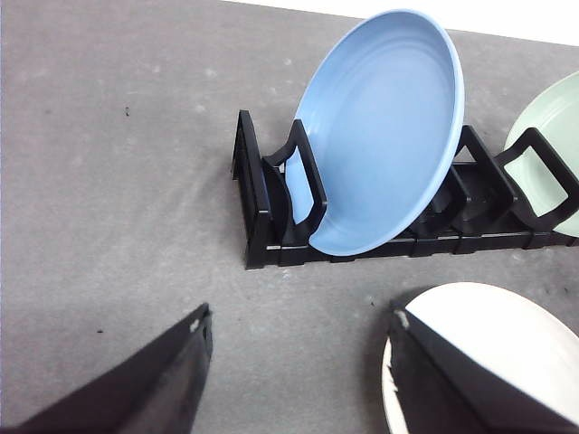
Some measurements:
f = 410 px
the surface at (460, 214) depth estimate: 14.7in
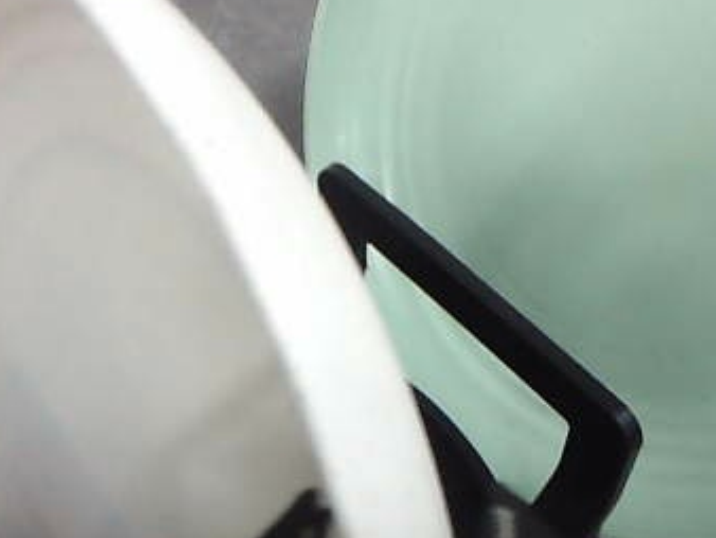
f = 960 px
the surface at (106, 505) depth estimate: 7.7in
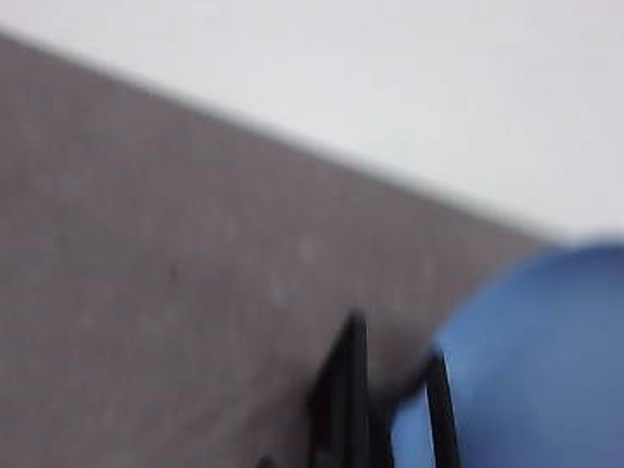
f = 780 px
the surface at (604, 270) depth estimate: 17.2in
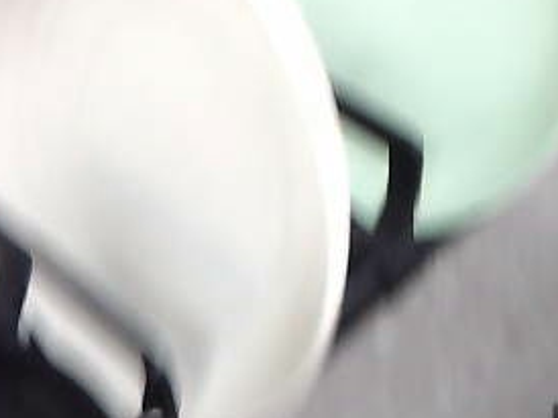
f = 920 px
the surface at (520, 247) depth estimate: 17.4in
